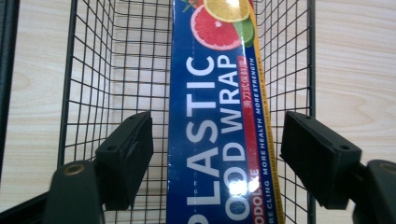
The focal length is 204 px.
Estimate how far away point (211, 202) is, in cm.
8.2
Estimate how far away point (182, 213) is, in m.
0.079
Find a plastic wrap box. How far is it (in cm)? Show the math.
Position in the image: (217, 116)
Endpoints: (169, 111), (268, 111)
Apparent size = 268 - 169 = 99 px
Actual size ~ 4.8 cm
Depth = focal length * actual size / apparent size = 204 * 4.8 / 99 = 9.9 cm
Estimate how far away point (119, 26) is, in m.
0.192
